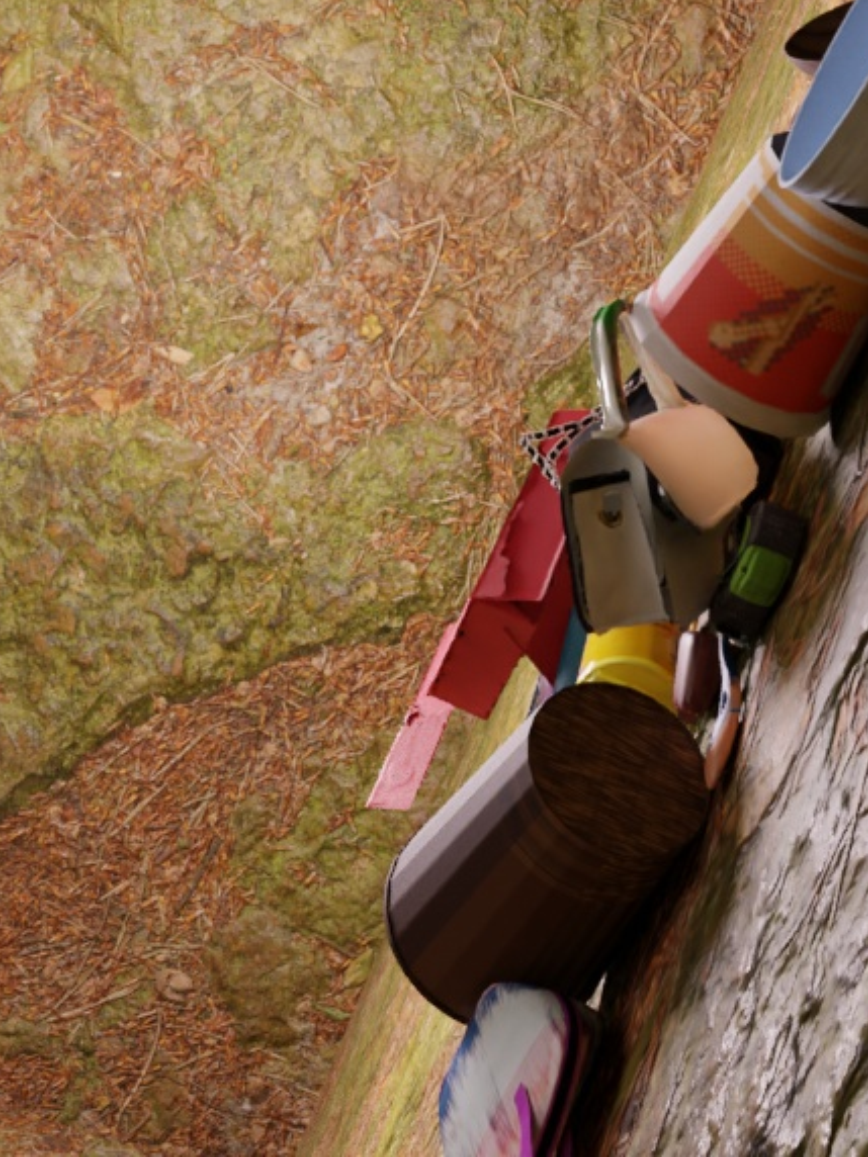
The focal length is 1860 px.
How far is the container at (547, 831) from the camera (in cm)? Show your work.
Endpoints: (669, 707), (425, 998)
Real size ~ 19.8 cm
Size in pixels = sqrt((669 - 425)**2 + (998 - 707)**2) = 380 px
Depth = focal length * real size / size in pixels = 1860 * 19.8 / 380 = 96.9 cm
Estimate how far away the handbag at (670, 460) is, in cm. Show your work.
Endpoints: (620, 304), (592, 631)
Real size ~ 18.0 cm
Size in pixels = sqrt((620 - 592)**2 + (631 - 304)**2) = 328 px
Depth = focal length * real size / size in pixels = 1860 * 18.0 / 328 = 102.1 cm
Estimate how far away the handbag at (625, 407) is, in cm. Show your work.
Endpoints: (529, 433), (770, 486)
Real size ~ 15.6 cm
Size in pixels = sqrt((770 - 529)**2 + (486 - 433)**2) = 247 px
Depth = focal length * real size / size in pixels = 1860 * 15.6 / 247 = 117.5 cm
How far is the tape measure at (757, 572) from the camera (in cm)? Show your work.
Endpoints: (785, 507), (733, 639)
Real size ~ 7.4 cm
Size in pixels = sqrt((785 - 733)**2 + (639 - 507)**2) = 142 px
Depth = focal length * real size / size in pixels = 1860 * 7.4 / 142 = 96.9 cm
